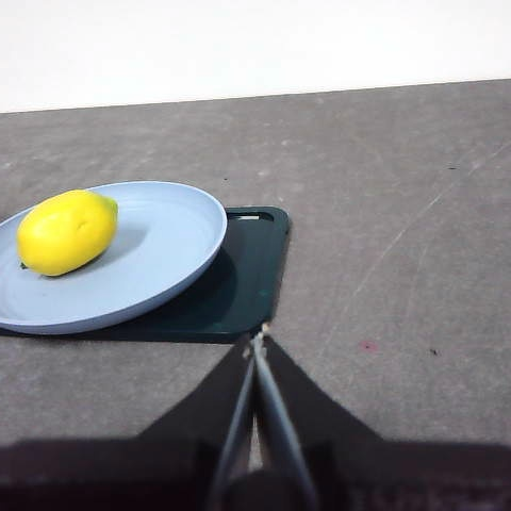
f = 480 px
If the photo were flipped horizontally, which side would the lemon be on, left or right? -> right
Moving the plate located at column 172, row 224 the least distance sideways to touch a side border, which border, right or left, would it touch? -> left
